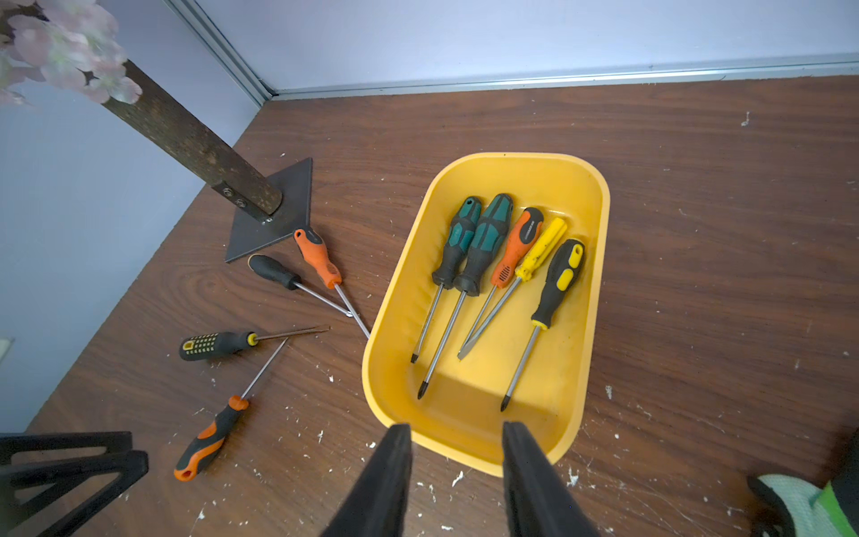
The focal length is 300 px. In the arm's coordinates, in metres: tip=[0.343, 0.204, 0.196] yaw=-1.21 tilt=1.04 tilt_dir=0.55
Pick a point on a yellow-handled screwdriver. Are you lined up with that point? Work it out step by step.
Yellow-handled screwdriver: pixel (550, 237)
Going straight down, the gripper lands at: (518, 461)
Offset right in the image ≈ 0.054 m
Offset up in the image ≈ 0.174 m
Image right, in the arm's axes = (cos(yaw), sin(yaw)) = (cos(-1.21), sin(-1.21)) = (0.353, -0.936)
Image up, in the arm's axes = (-sin(yaw), cos(yaw)) = (0.936, 0.353)
Move = offset right · image right + offset up · image up = 0.054 · (0.353, -0.936) + 0.174 · (0.936, 0.353) = (0.182, 0.011) m
Target = tip + move = (0.343, 0.204) + (0.182, 0.011) = (0.525, 0.215) m
Length of the move = √(0.182² + 0.011²) = 0.182 m
Lined up (within 0.02 m)? 0.182 ≥ 0.02, so no
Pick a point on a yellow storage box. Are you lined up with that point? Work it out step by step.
Yellow storage box: pixel (454, 420)
Going straight down, the gripper lands at: (518, 461)
Offset right in the image ≈ -0.051 m
Offset up in the image ≈ 0.029 m
Image right, in the arm's axes = (cos(yaw), sin(yaw)) = (cos(-1.21), sin(-1.21)) = (0.353, -0.936)
Image up, in the arm's axes = (-sin(yaw), cos(yaw)) = (0.936, 0.353)
Move = offset right · image right + offset up · image up = -0.051 · (0.353, -0.936) + 0.029 · (0.936, 0.353) = (0.009, 0.058) m
Target = tip + move = (0.343, 0.204) + (0.009, 0.058) = (0.352, 0.262) m
Length of the move = √(0.009² + 0.058²) = 0.059 m
Lined up (within 0.02 m)? 0.059 ≥ 0.02, so no
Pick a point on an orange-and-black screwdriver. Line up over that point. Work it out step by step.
Orange-and-black screwdriver: pixel (207, 444)
Going straight down, the gripper lands at: (518, 461)
Offset right in the image ≈ -0.314 m
Offset up in the image ≈ 0.011 m
Image right, in the arm's axes = (cos(yaw), sin(yaw)) = (cos(-1.21), sin(-1.21)) = (0.353, -0.936)
Image up, in the arm's axes = (-sin(yaw), cos(yaw)) = (0.936, 0.353)
Move = offset right · image right + offset up · image up = -0.314 · (0.353, -0.936) + 0.011 · (0.936, 0.353) = (-0.101, 0.298) m
Target = tip + move = (0.343, 0.204) + (-0.101, 0.298) = (0.242, 0.502) m
Length of the move = √((-0.101)² + 0.298²) = 0.315 m
Lined up already (within 0.02 m)? 0.315 ≥ 0.02, so no
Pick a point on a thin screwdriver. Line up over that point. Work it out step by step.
Thin screwdriver: pixel (568, 262)
Going straight down, the gripper lands at: (518, 461)
Offset right in the image ≈ 0.064 m
Offset up in the image ≈ 0.145 m
Image right, in the arm's axes = (cos(yaw), sin(yaw)) = (cos(-1.21), sin(-1.21)) = (0.353, -0.936)
Image up, in the arm's axes = (-sin(yaw), cos(yaw)) = (0.936, 0.353)
Move = offset right · image right + offset up · image up = 0.064 · (0.353, -0.936) + 0.145 · (0.936, 0.353) = (0.158, -0.009) m
Target = tip + move = (0.343, 0.204) + (0.158, -0.009) = (0.501, 0.195) m
Length of the move = √(0.158² + (-0.009)²) = 0.158 m
Lined up already (within 0.02 m)? 0.158 ≥ 0.02, so no
